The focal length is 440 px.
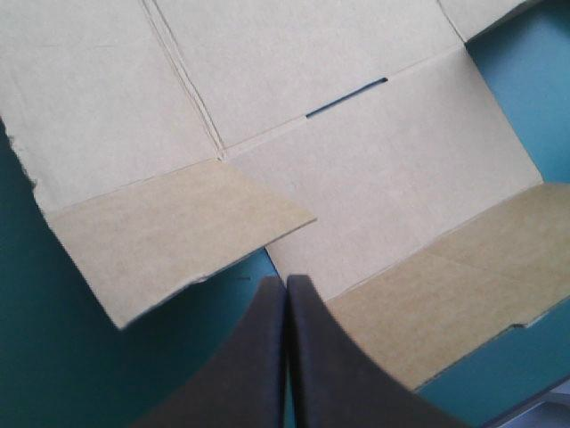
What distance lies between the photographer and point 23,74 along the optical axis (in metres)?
0.263

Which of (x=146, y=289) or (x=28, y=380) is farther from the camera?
(x=28, y=380)

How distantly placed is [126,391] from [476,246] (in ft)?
0.674

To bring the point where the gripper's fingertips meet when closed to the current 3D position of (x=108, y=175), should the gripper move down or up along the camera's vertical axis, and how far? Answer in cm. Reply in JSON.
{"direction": "up", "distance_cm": 4.1}

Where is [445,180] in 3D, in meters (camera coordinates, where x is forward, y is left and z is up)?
(0.282, -0.105, 0.007)

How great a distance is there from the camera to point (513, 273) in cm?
20.7

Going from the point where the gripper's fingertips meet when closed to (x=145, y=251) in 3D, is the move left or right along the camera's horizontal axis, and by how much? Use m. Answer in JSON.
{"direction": "left", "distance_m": 0.060}

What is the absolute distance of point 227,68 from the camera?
279mm

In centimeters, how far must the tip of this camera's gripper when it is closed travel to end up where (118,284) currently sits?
8.4

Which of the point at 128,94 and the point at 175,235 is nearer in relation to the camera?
the point at 175,235

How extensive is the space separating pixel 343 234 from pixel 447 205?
0.231 feet

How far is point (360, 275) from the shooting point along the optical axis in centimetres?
26.4

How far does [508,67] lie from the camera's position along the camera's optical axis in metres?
0.302

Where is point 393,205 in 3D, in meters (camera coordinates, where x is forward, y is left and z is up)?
(0.275, -0.070, -0.008)

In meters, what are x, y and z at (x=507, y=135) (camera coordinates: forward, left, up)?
(0.294, -0.149, 0.038)

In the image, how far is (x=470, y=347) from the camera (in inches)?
6.83

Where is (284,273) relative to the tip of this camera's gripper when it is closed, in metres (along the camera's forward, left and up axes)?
(0.139, 0.000, -0.016)

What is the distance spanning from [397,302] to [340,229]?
0.190 ft

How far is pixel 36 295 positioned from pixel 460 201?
255 millimetres

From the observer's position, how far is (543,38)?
308 millimetres

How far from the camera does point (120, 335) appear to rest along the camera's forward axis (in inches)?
9.53

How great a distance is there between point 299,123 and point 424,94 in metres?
0.086

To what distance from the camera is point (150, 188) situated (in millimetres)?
245

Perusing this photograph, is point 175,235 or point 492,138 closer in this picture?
point 175,235

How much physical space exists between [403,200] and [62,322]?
0.208 m
